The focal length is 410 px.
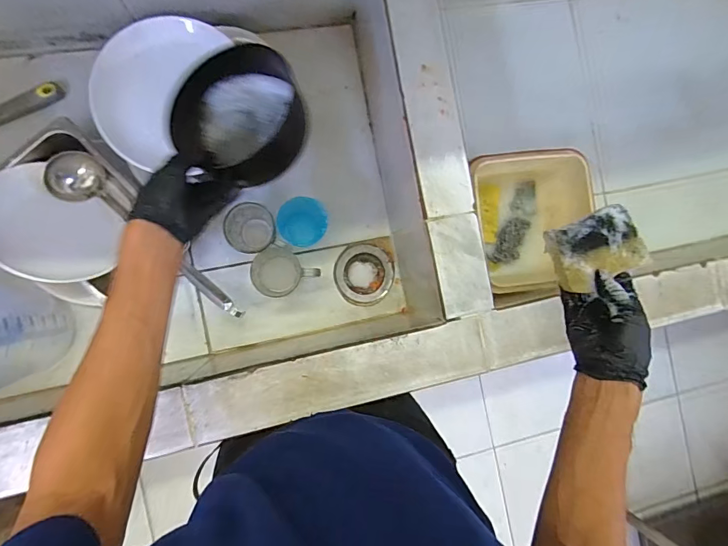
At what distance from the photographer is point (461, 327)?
1.897 feet

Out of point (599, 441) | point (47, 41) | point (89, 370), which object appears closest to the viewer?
point (89, 370)

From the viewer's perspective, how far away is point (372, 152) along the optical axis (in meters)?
0.767

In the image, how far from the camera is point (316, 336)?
0.721 meters

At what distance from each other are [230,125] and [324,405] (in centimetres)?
39.2

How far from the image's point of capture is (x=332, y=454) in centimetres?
36.6

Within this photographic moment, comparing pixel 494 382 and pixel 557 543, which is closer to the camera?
pixel 557 543

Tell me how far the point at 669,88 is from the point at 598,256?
1215 mm

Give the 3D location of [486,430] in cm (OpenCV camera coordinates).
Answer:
(48.8, 62.8, 163.8)

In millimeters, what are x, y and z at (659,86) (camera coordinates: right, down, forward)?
(944, -595, 1315)

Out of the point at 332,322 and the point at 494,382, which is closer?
the point at 332,322

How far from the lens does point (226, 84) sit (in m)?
0.536

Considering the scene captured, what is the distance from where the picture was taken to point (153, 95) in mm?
612

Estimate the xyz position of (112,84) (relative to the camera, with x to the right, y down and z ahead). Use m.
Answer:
(-0.369, -0.277, 0.604)

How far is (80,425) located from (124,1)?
0.604 m

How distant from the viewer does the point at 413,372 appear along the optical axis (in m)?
0.565

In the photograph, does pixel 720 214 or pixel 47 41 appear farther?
pixel 720 214

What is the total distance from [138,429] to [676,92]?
1636 millimetres

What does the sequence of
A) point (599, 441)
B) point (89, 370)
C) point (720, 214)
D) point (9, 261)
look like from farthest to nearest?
1. point (720, 214)
2. point (9, 261)
3. point (599, 441)
4. point (89, 370)

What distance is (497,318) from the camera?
0.590 m

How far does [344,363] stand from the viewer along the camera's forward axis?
0.550 m

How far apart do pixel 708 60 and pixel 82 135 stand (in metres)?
1.603

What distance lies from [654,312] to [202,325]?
735 mm
